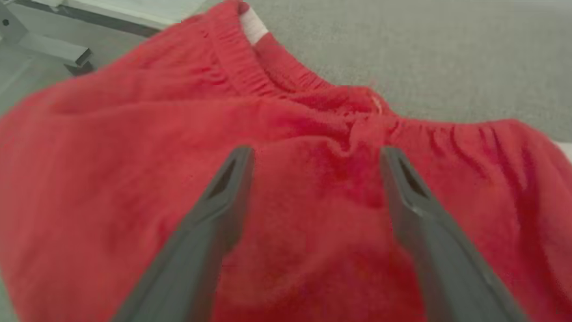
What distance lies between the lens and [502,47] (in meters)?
0.174

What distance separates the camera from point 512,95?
15.2 cm

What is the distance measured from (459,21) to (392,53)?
0.195 ft

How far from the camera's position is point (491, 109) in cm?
14.8

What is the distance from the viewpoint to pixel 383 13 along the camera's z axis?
0.203m

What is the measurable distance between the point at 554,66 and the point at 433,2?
0.288ft

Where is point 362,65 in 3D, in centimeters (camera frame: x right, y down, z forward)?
(4.4, -5.4, 17.3)

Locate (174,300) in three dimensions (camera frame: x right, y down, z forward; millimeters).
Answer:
(-22, 27, 63)

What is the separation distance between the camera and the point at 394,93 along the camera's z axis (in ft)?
0.521

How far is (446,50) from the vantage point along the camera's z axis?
0.575 ft

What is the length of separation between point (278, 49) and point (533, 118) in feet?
0.448

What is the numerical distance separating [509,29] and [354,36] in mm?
100

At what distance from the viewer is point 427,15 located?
19.9 centimetres

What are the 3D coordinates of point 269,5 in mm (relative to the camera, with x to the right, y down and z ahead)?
(-12, -111, 220)

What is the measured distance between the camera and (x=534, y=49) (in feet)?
0.564

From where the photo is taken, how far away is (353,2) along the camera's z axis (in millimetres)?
215
